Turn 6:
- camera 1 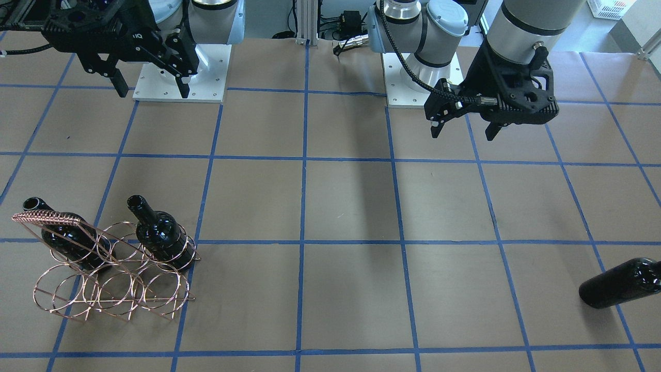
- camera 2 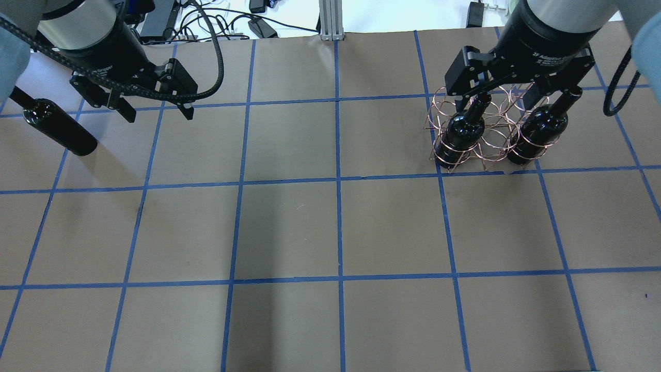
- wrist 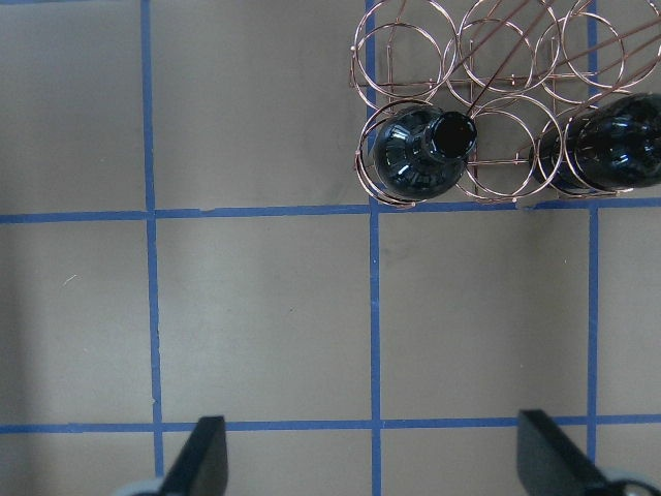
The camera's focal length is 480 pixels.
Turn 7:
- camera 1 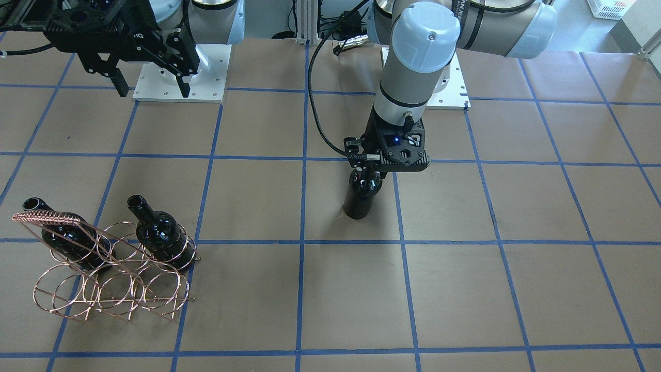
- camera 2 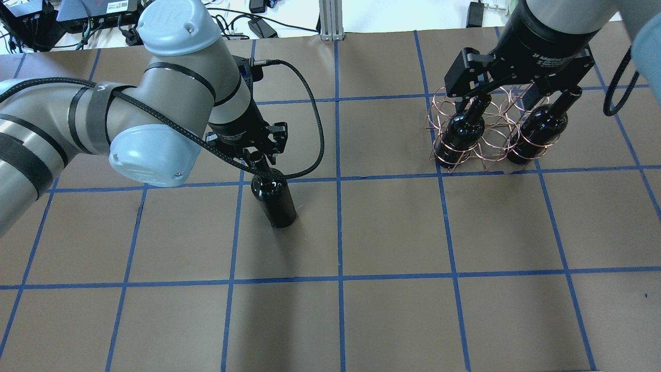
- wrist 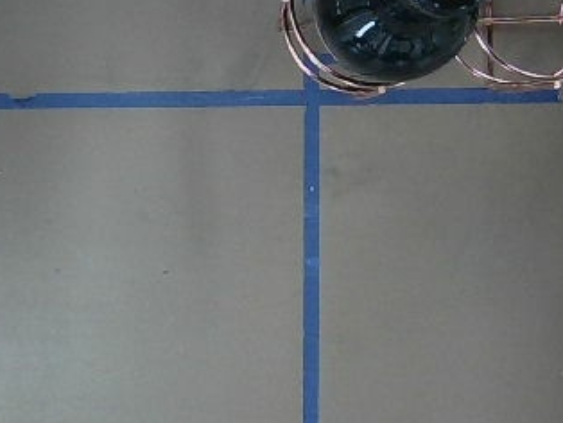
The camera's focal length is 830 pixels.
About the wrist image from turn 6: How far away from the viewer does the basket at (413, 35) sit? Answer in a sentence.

In camera coordinates, the basket at (413, 35) has a depth of 51.1 cm.

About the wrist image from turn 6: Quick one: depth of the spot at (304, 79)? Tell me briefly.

The depth of the spot at (304, 79) is 51.4 cm.

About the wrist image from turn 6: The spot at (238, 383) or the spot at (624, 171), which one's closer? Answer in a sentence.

Between the spot at (624, 171) and the spot at (238, 383), the one that comes first in depth is the spot at (624, 171).

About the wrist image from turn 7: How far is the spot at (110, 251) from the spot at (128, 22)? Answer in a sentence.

The direct distance between the spot at (110, 251) and the spot at (128, 22) works out to 14.5 cm.

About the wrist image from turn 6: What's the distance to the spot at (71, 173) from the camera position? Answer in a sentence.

The camera's distance to the spot at (71, 173) comes out to 52.3 cm.

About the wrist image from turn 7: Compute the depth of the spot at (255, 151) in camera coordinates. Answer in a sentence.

The camera's distance to the spot at (255, 151) comes out to 52.0 cm.

